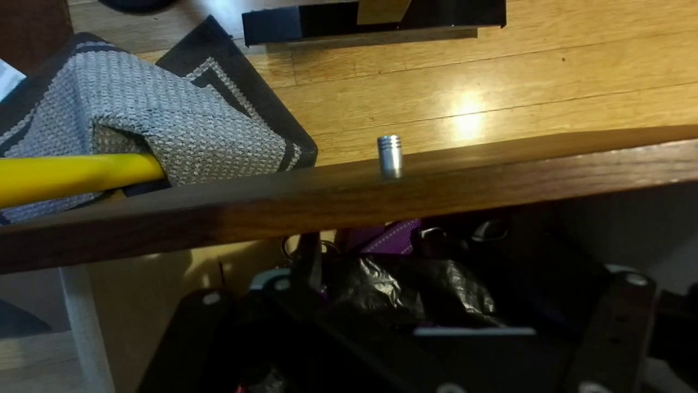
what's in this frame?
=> An open wooden drawer with dark items inside, seen from above over a wood floor, with a grey and black mat and a yellow object at the left.
What depth does the camera see the point at <233, 35> at? Answer in mm. Roughly is fine. Tell me briefly.
=> 1057 mm from the camera.
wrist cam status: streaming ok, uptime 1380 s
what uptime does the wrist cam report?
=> The wrist cam reports an uptime of 1380 s.
Guess how far the point at <480, 114> is from the lens. Answer in mm. Roughly is fine. Tell me briefly.
=> Roughly 1103 mm from the viewpoint.
Can you tell how far the point at <233, 54> is from the camera? Answer in mm. Roughly is fine. Answer in a sentence.
=> I'd say 1064 mm.
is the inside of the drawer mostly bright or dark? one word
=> Dark
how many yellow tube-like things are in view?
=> Just one
In this picture, how far from the camera is the grey mat @ <163, 114>? Answer in mm. Roughly is fine. Tell me briefly.
=> Close to 871 mm.
